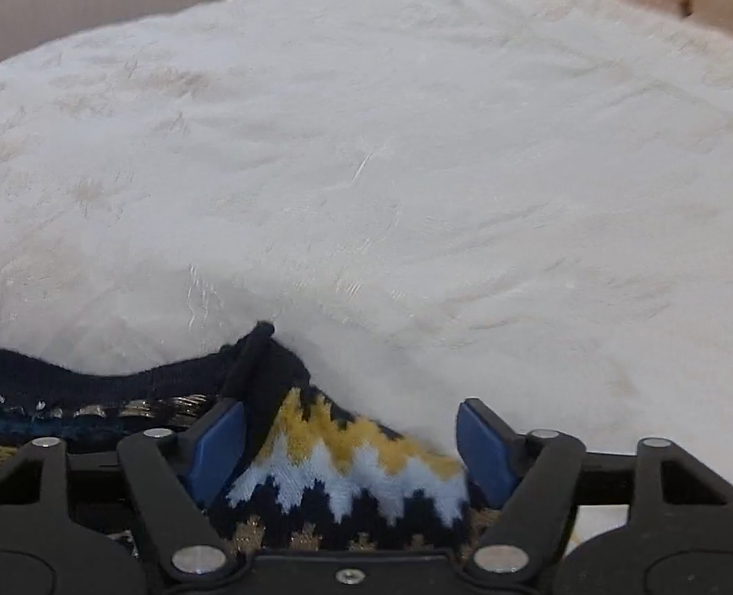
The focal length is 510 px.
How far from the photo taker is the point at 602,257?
0.733 feet

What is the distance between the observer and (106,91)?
374 mm

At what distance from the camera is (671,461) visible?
0.263 feet

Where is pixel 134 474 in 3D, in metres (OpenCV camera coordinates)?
(-0.038, 0.029, 0.075)

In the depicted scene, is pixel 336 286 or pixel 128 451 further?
pixel 336 286

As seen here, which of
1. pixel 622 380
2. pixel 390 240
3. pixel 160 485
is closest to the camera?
pixel 160 485

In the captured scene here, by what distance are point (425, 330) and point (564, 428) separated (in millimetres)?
60

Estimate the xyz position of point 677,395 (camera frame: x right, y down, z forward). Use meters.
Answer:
(0.112, 0.035, 0.158)

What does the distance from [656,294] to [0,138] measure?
439mm

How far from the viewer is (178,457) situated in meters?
0.093

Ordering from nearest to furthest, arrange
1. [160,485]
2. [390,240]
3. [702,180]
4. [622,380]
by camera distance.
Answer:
[160,485], [622,380], [390,240], [702,180]

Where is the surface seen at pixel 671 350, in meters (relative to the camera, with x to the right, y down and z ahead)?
(0.120, 0.021, 0.176)

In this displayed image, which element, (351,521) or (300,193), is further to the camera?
(300,193)

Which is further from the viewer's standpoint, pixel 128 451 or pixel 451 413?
pixel 451 413

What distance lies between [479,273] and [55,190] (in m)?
0.231

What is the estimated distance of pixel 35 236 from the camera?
0.212 meters

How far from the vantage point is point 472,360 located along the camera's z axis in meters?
0.171

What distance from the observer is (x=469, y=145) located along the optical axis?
12.19 inches

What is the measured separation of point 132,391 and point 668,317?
20.5 cm

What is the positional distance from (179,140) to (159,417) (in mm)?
222

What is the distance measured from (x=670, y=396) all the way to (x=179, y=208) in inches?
8.97

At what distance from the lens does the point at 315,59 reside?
1.440ft

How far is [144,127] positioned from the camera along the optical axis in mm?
312
